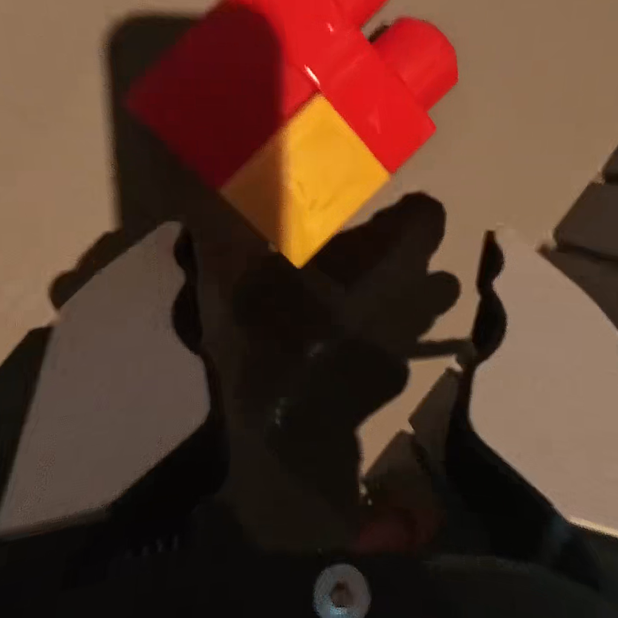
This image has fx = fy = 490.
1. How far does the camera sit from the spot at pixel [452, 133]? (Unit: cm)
Roughly 16.8 cm.
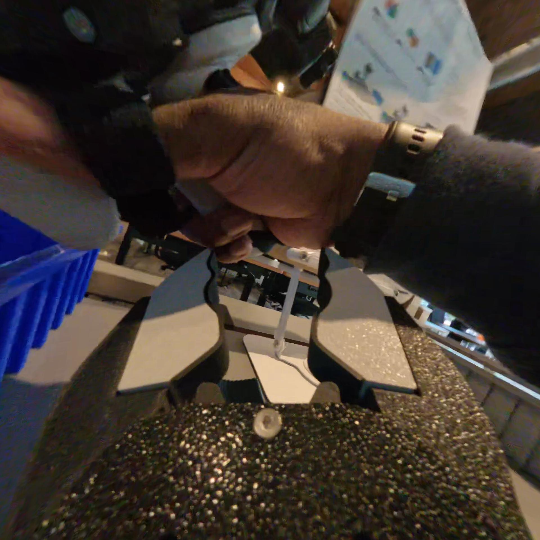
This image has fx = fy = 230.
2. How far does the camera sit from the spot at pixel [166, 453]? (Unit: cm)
Roughly 4.4 cm.
